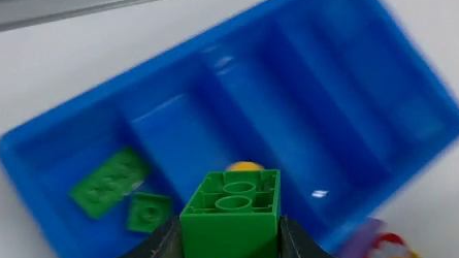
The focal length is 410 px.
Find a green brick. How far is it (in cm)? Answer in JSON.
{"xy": [150, 211], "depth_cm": 33.9}
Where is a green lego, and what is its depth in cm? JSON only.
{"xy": [230, 216], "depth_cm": 12.8}
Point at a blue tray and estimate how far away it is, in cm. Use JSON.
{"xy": [310, 87], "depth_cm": 38.7}
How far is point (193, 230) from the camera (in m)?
0.131
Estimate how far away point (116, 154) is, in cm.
34.7
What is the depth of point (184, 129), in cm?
38.0
